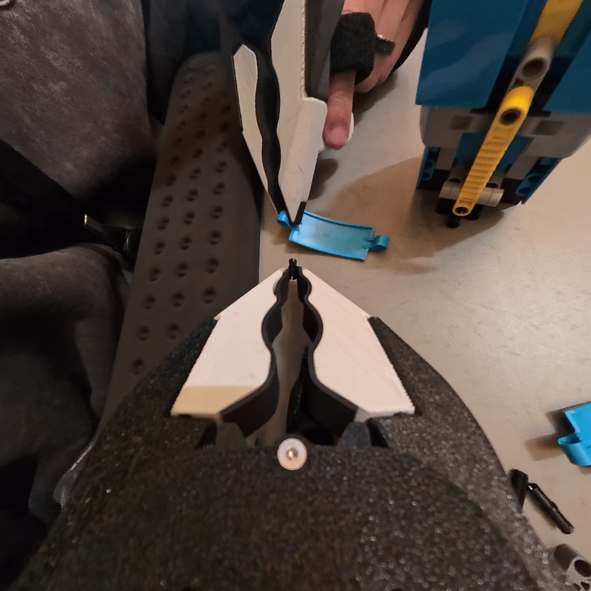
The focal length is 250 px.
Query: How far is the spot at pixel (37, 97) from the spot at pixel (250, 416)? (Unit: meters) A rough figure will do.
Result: 0.24 m
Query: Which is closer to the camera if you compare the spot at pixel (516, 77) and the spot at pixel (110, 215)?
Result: the spot at pixel (516, 77)
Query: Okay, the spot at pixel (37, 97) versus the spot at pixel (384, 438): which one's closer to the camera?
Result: the spot at pixel (384, 438)
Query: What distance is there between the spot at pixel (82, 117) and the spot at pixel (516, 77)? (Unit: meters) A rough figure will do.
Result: 0.25 m
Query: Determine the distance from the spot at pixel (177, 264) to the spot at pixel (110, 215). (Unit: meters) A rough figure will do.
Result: 0.10 m
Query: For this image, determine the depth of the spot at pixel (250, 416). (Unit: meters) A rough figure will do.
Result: 0.07 m
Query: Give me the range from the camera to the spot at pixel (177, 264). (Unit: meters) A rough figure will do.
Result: 0.18 m
